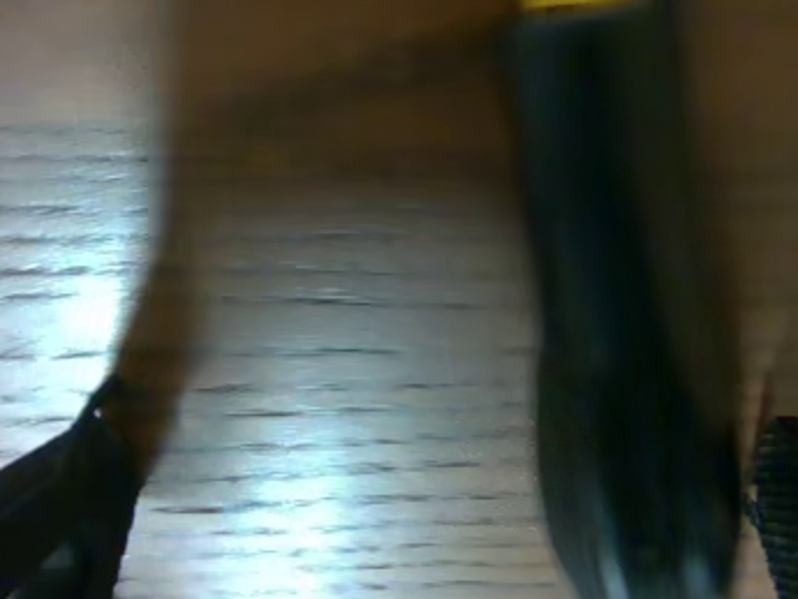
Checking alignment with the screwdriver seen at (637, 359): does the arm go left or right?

right

